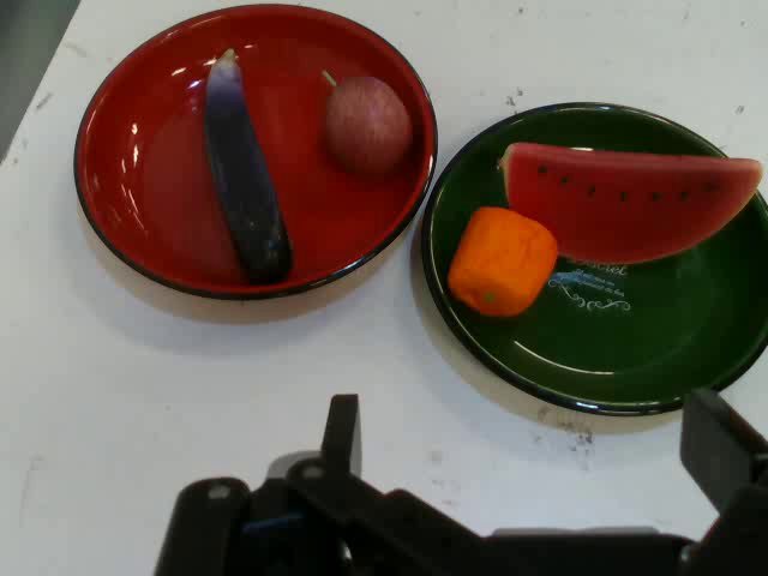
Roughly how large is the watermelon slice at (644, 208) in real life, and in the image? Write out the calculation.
Real size ≈ 13.8 cm
Edge pixels: (507, 198), (735, 215)
Size in the image = √((735 - 507)² + (215 - 198)²) = 229 px
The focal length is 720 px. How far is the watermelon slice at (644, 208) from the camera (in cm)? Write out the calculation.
Depth = focal length · real size / size in the image = 720 · 13.8 / 229 = 43.4 cm
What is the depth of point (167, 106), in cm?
54.3
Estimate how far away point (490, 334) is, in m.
0.456
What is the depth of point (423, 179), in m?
0.477
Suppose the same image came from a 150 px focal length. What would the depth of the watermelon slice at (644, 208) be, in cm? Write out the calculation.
Depth = focal length · real size / size in the image = 150 · 13.8 / 229 = 9.0 cm
